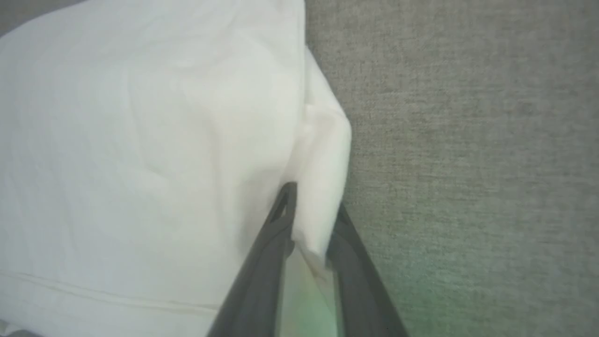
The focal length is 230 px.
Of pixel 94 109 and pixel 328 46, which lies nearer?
pixel 328 46

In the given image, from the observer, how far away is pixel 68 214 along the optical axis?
0.149 m

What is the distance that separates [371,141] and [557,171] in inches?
2.67

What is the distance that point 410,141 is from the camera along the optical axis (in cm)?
9.7

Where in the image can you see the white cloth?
(322, 154)

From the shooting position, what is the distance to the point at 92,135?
140 millimetres

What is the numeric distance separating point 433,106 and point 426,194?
0.037m

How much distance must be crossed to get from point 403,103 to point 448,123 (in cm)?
1.9

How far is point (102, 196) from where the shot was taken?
0.141m

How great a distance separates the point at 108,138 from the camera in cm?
13.5

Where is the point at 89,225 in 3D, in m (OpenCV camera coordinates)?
(-0.134, 0.037, 0.144)

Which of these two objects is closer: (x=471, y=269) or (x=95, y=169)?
(x=471, y=269)

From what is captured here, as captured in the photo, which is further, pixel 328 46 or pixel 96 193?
pixel 96 193

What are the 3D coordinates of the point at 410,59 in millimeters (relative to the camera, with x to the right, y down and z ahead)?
(48, -47, 98)

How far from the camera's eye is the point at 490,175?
0.087 m

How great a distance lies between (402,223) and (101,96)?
17.9 cm

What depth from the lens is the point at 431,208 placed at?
94mm

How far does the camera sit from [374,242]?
0.326 feet
